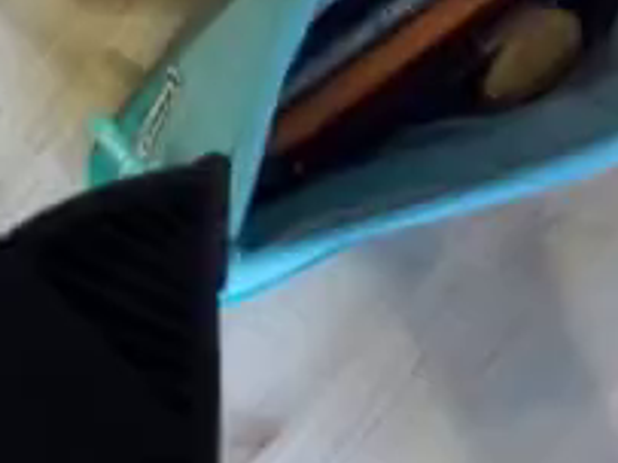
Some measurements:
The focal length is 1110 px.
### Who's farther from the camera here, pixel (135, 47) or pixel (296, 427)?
pixel (296, 427)

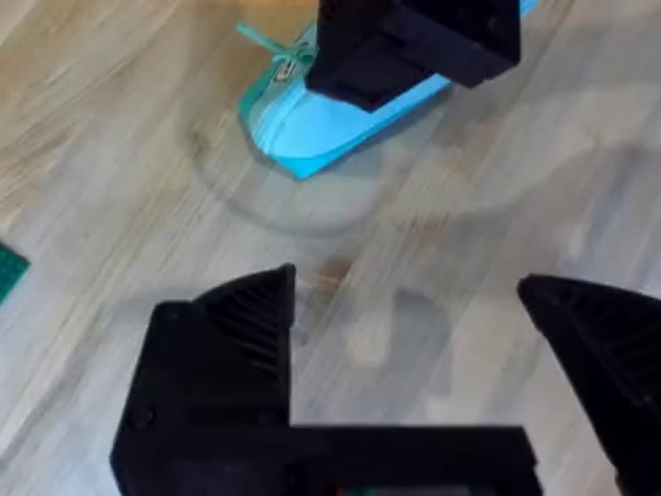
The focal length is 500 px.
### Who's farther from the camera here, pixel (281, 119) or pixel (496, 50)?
pixel (281, 119)

